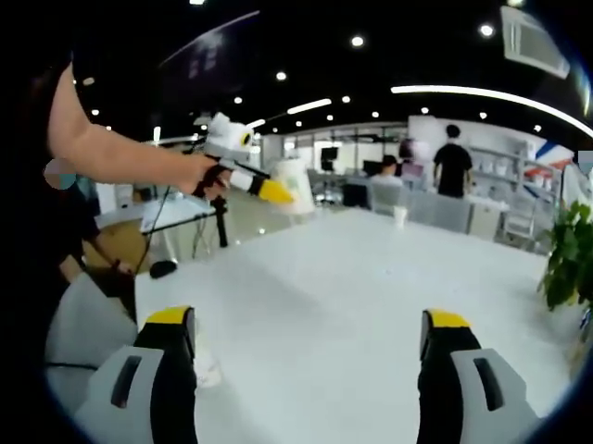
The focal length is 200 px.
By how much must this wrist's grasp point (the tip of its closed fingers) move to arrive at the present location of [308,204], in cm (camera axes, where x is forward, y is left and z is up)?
(17.5, 0.8, 8.7)

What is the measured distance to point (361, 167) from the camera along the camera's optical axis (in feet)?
17.616

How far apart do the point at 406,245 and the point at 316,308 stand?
469mm

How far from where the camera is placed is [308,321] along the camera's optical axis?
1.125ft

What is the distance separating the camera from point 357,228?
2.824 feet

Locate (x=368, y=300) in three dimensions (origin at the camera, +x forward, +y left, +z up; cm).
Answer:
(39.7, -13.8, -16.5)

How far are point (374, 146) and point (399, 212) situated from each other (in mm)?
5130

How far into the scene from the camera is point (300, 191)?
293 millimetres

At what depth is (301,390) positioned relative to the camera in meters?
0.200

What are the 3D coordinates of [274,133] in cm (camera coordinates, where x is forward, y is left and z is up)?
(533.6, 92.5, 273.2)

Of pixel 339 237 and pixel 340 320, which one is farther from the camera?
pixel 339 237

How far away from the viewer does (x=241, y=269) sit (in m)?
0.530

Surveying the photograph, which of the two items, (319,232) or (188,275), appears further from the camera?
(319,232)

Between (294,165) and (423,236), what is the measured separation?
28.81 inches

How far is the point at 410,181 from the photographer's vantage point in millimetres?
2560

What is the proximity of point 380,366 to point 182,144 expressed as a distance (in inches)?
264.54

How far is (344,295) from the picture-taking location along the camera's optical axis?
42.0 centimetres

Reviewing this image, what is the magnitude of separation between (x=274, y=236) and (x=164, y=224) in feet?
1.401

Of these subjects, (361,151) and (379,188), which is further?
(361,151)

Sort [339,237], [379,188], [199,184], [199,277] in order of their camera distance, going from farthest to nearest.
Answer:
[379,188], [339,237], [199,277], [199,184]

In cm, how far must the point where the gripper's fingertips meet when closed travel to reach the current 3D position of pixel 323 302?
29.1

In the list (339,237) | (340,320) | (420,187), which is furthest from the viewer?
(420,187)

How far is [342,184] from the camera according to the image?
17.213 feet

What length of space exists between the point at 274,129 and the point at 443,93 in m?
4.683

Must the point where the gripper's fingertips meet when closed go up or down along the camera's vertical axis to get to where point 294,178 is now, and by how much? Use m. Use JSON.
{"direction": "up", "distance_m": 0.125}

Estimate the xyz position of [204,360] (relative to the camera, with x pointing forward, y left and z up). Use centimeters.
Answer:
(23.2, 16.6, -22.0)

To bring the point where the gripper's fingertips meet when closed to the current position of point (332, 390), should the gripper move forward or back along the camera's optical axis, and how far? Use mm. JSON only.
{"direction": "forward", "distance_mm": 71}
